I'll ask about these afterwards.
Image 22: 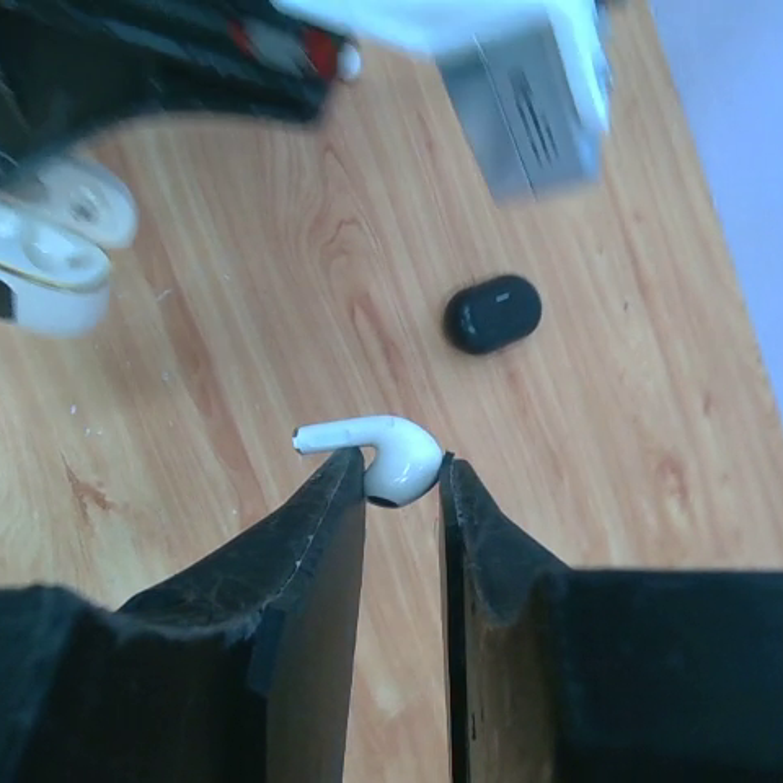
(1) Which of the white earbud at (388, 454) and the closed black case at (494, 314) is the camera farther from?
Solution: closed black case
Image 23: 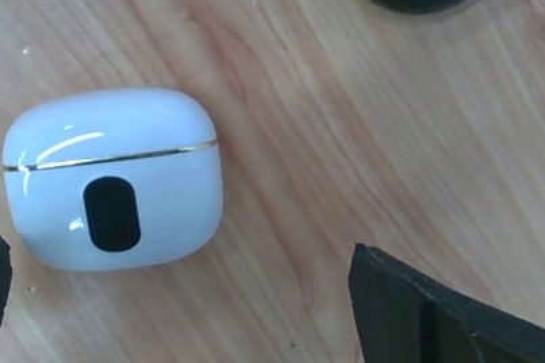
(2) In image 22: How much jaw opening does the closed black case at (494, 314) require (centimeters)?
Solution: 3.9
